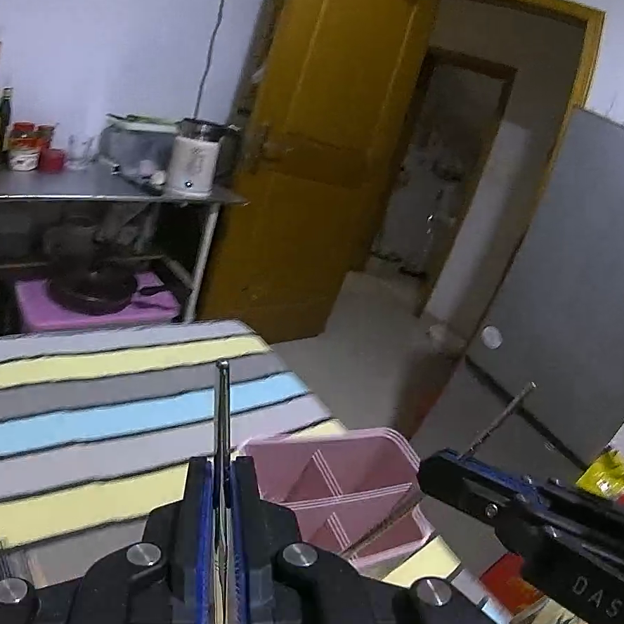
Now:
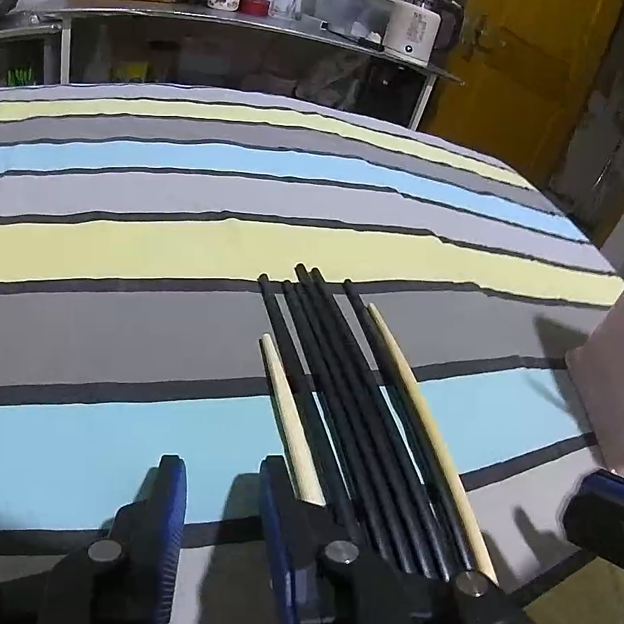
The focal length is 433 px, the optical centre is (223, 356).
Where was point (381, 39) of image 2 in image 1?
[165, 177]
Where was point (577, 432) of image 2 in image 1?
hidden
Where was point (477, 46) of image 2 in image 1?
[262, 159]
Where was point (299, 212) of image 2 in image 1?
[0, 491]
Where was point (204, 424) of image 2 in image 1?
out of view
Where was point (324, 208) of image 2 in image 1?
[17, 482]
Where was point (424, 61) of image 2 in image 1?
[205, 192]
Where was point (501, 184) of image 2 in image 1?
[212, 366]
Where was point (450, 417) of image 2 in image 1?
hidden
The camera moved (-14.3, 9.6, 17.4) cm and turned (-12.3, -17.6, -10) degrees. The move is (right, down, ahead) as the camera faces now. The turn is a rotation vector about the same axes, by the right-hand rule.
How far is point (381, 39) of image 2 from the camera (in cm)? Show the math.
In image 1: (165, 177)
Lens distortion: too large to triangulate
Depth by eye ≈ 93.3 cm
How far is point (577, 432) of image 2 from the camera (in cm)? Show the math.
In image 1: hidden, so can't triangulate
Depth by eye ≈ 16.5 cm
